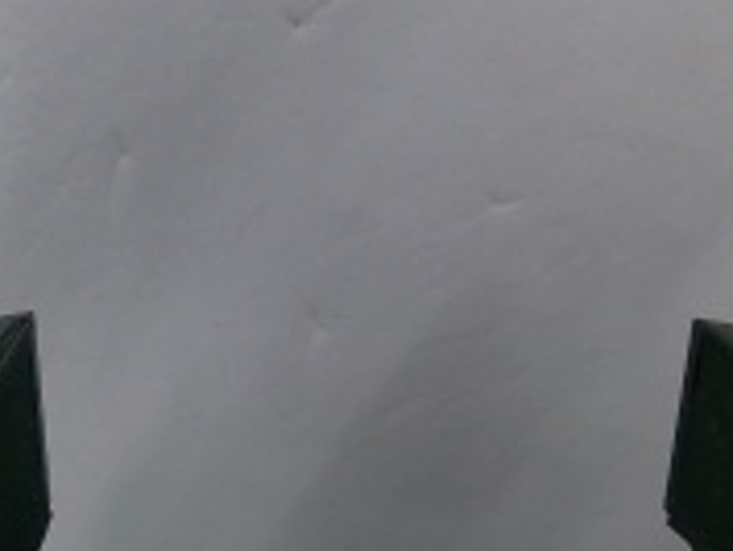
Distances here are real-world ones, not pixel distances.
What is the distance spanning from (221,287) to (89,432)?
3.8 cm

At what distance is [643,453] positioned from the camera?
155mm

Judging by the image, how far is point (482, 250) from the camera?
151mm

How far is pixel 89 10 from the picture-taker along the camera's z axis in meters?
0.147

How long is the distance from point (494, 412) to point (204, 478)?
5.3 cm

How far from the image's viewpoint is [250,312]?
0.154m

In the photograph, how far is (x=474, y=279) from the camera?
0.497 ft

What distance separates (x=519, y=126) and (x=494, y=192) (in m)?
0.011

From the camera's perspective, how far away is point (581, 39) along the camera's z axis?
0.144 meters

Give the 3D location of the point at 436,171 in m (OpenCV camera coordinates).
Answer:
(0.011, -0.017, 0.149)

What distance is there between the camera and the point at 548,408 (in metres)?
0.155

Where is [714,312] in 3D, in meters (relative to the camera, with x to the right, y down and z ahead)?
(0.055, 0.006, 0.151)

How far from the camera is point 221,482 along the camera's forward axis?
16.0 cm

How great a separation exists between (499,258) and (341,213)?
0.027 meters

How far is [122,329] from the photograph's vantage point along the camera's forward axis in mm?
156

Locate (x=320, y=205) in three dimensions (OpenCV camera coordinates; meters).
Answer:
(-0.008, -0.012, 0.150)

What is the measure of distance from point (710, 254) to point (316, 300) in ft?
0.207

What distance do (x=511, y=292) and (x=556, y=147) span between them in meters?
0.024
